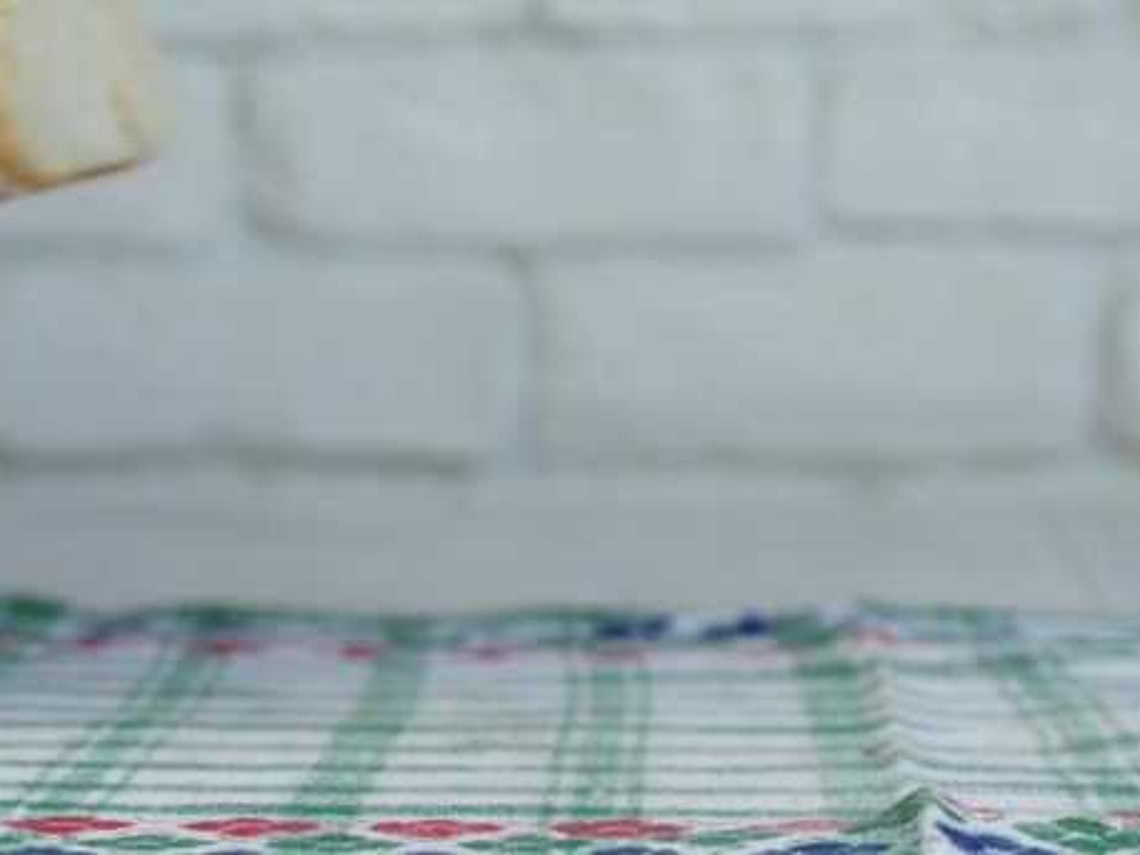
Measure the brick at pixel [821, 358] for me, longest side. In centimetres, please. I'd say 20 cm.
